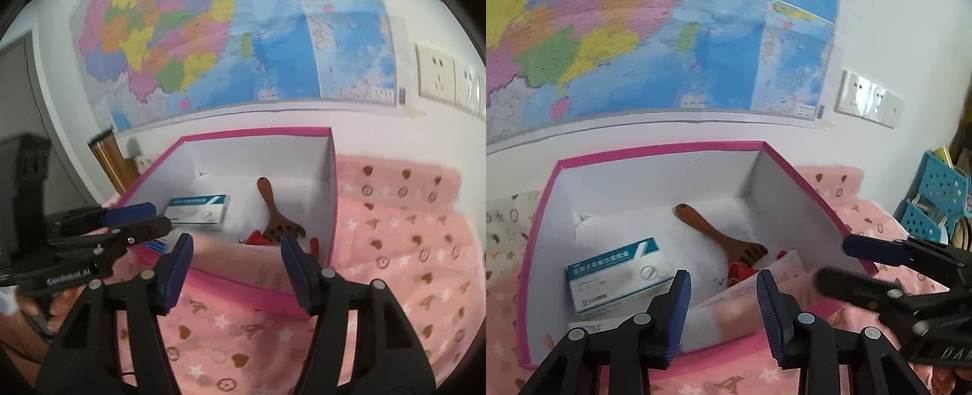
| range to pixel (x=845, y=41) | 291 mm |
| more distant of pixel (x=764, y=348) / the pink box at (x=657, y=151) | the pink box at (x=657, y=151) |
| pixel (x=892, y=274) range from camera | 292 mm |
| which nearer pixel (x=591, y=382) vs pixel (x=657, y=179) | pixel (x=591, y=382) |
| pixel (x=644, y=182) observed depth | 296 mm |
